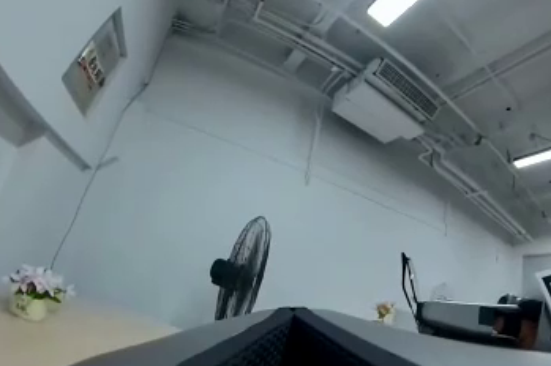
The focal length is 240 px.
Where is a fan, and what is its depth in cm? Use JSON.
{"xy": [239, 264], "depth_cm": 138.6}
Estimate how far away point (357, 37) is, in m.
2.213
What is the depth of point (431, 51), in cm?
212.3
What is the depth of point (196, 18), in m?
1.933
